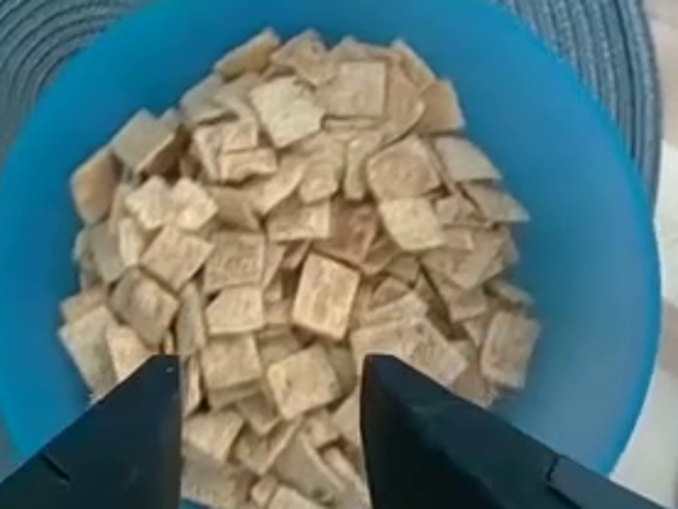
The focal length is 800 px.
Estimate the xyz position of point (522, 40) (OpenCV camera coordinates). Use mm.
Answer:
(49, -59, 230)

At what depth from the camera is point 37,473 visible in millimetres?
67

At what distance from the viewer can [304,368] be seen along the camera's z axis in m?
0.230

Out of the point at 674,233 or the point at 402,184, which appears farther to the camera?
the point at 674,233

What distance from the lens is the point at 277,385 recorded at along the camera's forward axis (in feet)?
0.740

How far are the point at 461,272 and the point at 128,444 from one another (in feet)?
0.598

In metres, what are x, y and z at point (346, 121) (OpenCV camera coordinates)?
(0.001, -0.041, 0.249)

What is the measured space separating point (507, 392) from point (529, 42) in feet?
0.338

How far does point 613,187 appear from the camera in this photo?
22.8cm

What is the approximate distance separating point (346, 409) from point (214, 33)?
0.117 m

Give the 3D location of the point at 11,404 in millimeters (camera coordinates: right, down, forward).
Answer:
(-89, 41, 205)

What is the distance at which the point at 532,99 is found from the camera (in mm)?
236

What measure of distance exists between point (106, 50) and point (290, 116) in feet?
0.188

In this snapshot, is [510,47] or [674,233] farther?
[674,233]

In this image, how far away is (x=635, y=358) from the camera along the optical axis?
0.222m

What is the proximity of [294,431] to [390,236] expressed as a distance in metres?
0.064

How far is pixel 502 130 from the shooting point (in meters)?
0.247

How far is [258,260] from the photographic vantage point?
235 millimetres

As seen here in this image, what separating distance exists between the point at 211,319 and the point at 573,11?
172 millimetres

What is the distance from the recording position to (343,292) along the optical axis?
9.19 inches
